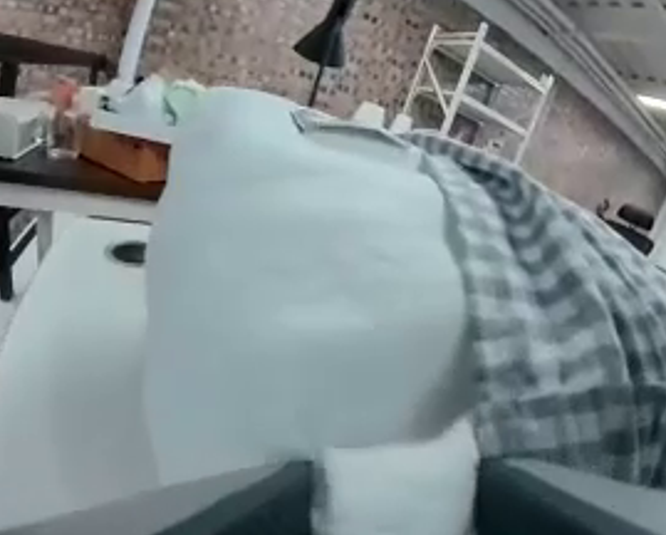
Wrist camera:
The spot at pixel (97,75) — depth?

2164 millimeters

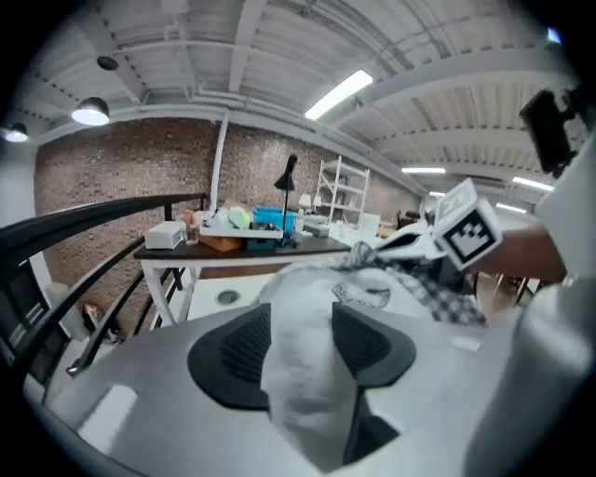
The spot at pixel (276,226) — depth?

768 millimeters

